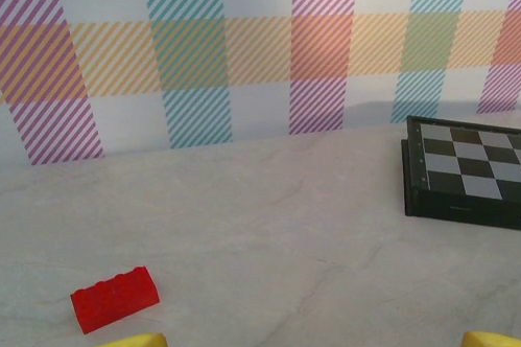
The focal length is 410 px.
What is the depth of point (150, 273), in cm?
39.2
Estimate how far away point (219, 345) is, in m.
0.336
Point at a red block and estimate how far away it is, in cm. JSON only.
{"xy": [120, 297], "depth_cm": 34.5}
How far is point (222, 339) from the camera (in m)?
0.341
